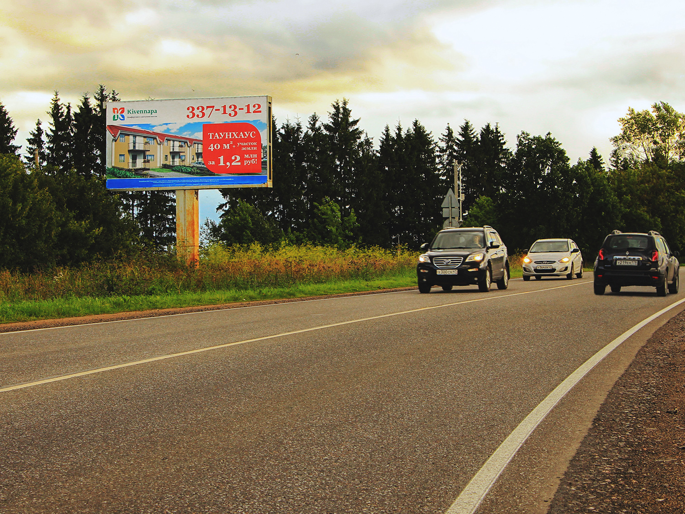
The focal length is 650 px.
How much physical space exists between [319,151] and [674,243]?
4257 cm

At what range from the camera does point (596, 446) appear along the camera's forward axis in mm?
4367

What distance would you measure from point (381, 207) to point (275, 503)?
6876 centimetres

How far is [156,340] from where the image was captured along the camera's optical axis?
31.7 ft

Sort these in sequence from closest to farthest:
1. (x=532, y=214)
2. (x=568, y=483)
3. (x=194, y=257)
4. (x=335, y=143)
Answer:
(x=568, y=483) → (x=194, y=257) → (x=532, y=214) → (x=335, y=143)

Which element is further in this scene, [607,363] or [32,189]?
[32,189]

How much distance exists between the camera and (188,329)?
11.0 meters

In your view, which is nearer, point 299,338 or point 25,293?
point 299,338

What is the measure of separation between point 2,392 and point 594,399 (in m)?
5.50

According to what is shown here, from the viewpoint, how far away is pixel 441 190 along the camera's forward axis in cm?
7856

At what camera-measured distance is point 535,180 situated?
60.4 m

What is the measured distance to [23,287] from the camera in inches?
645

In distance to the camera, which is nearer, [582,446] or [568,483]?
[568,483]

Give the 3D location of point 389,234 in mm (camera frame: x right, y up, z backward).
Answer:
(5728, 2712, -78250)

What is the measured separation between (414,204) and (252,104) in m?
50.8

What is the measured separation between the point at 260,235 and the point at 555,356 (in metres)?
49.0

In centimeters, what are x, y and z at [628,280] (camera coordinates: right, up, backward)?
(761, -62, -1717)

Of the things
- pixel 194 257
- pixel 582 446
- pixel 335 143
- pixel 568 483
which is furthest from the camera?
pixel 335 143

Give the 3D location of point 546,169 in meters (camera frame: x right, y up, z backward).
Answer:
(19.01, 8.17, -60.19)

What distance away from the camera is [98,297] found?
53.7ft

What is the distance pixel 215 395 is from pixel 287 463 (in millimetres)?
2098

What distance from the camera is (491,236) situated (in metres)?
20.7

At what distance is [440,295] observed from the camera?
18.0m
